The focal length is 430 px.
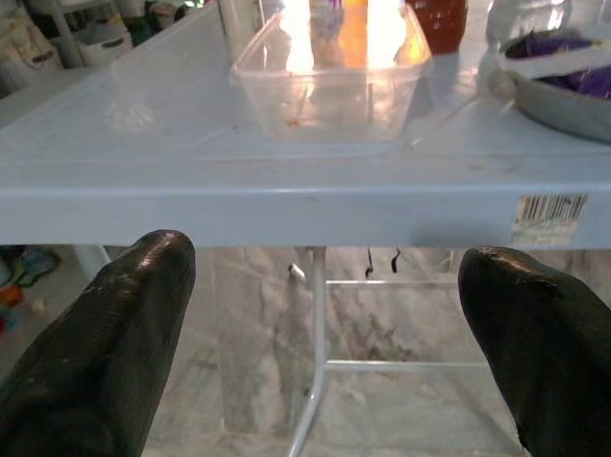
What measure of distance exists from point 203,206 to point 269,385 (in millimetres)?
782

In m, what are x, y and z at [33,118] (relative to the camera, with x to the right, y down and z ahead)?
(-0.240, -0.098, 0.371)

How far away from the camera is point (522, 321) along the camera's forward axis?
0.074 m

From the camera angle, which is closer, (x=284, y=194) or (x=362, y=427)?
(x=284, y=194)

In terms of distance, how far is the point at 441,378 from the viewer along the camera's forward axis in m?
0.916

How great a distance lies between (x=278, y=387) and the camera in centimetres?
92.7

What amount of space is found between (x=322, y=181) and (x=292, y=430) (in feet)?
2.488

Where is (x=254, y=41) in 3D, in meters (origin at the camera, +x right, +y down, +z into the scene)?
(-0.037, -0.138, 0.312)

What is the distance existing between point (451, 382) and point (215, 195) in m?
0.839

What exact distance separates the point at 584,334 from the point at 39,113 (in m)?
0.439

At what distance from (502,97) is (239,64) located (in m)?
0.190

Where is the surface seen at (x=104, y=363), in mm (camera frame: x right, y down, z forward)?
(-27, 19, 57)

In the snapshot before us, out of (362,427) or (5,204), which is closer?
(5,204)

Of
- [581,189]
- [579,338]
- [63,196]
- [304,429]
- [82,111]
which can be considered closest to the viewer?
[579,338]

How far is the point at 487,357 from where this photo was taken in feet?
0.291

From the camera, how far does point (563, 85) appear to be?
0.250 metres

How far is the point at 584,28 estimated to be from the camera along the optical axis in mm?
310

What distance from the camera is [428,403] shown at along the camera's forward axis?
2.874ft

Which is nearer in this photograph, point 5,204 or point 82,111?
point 5,204

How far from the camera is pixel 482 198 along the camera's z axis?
22.1 cm

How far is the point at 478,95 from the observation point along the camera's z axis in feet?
1.046

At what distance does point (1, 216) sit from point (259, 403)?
2.478 feet

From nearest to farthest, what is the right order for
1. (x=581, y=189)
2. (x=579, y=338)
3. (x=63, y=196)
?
(x=579, y=338) → (x=581, y=189) → (x=63, y=196)
